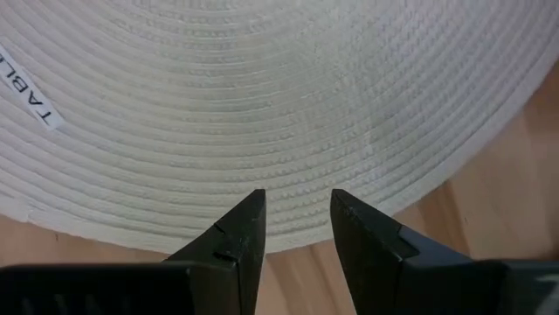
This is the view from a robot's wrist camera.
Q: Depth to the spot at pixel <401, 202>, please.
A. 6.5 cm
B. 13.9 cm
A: B
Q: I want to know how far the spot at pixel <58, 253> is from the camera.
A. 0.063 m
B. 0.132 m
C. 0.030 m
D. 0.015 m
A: B
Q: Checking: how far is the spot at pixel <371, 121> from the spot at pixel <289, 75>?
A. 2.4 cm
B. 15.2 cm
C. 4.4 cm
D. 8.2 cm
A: C
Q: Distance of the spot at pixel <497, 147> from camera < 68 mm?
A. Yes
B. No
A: B
